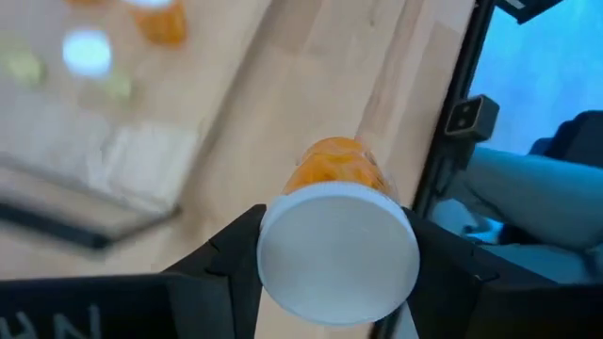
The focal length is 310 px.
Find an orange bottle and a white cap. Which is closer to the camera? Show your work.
Orange bottle: at (160, 18), depth ≈ 23.5 cm
White cap: at (337, 248), depth ≈ 8.0 cm
Compare the depths: 8.0 < 23.5
Answer: white cap
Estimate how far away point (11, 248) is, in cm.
25.6
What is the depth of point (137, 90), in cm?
25.1
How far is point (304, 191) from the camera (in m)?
0.08
